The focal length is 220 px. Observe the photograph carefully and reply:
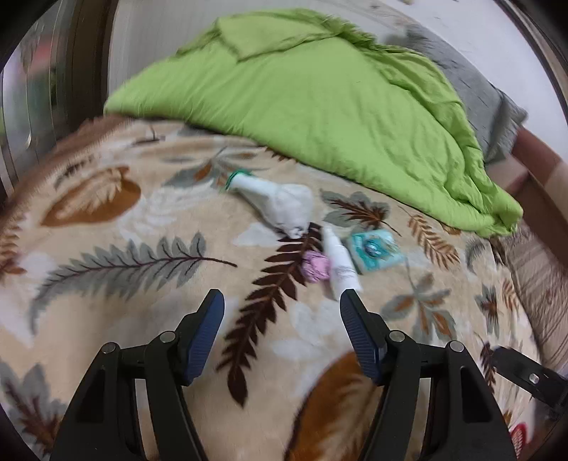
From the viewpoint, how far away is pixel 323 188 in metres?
0.38

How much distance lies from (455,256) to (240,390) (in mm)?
421

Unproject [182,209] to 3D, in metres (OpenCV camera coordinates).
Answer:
(-0.117, -0.031, 0.234)

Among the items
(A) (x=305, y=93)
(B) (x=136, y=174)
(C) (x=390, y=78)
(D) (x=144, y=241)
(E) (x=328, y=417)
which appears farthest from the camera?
(C) (x=390, y=78)

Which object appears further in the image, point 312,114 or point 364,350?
point 312,114

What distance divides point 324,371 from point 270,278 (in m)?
0.10

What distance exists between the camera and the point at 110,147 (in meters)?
0.28

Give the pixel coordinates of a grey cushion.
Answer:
(476, 89)

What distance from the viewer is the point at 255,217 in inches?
10.05

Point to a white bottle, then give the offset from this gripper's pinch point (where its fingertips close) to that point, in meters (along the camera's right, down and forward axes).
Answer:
(341, 264), offset (0.063, -0.004, 0.096)

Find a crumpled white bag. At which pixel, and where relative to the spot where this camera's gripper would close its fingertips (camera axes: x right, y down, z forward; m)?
(280, 204), offset (-0.002, -0.068, 0.100)

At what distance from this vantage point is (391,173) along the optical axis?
1.393 ft

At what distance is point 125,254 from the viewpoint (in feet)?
0.59

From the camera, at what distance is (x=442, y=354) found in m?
0.06

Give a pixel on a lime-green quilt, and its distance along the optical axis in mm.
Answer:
(320, 92), 384 mm

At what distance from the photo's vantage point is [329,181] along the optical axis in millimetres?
402

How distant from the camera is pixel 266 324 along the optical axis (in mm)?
181

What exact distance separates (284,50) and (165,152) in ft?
1.15

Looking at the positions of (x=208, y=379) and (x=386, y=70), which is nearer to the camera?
(x=208, y=379)

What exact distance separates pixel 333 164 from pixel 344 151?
33 millimetres

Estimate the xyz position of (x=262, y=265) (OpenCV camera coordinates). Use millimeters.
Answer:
(-21, 30, 221)

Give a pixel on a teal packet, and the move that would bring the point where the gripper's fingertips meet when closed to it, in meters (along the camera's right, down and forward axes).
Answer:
(375, 250), offset (0.120, -0.016, 0.135)

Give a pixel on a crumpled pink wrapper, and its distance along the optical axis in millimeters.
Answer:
(316,266), 221 millimeters
